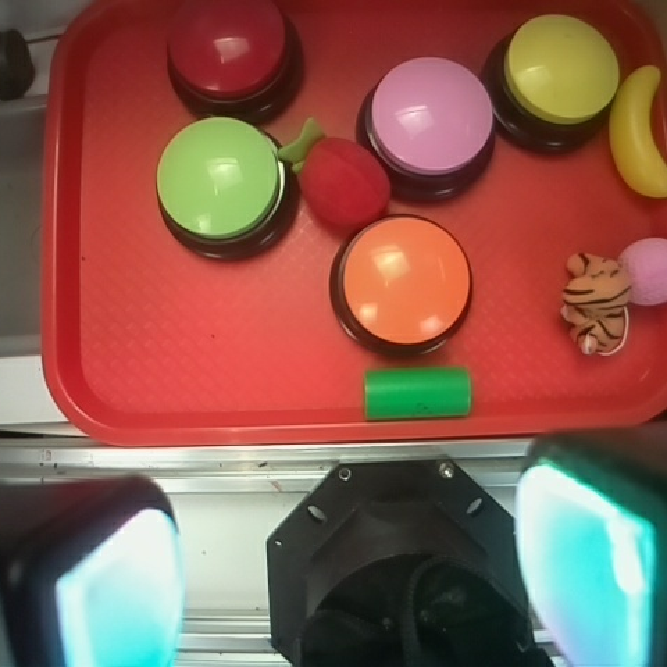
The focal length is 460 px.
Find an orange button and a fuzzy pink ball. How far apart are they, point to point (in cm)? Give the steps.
Orange button: at (406, 278), depth: about 26.1 cm
Fuzzy pink ball: at (656, 271), depth: about 25.9 cm
Offset in the image plane: about 14.7 cm
Depth offset = 26.1 - 25.9 = 0.2 cm
Total distance = sqrt(offset in the image plane^2 + depth offset^2) = sqrt(14.7^2 + 0.2^2) = 14.7 cm
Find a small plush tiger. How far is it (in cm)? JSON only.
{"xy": [598, 298], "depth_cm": 25.1}
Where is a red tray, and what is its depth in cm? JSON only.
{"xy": [117, 377], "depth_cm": 29.3}
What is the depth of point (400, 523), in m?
0.239
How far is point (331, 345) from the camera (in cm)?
29.4
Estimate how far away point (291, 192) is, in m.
0.288
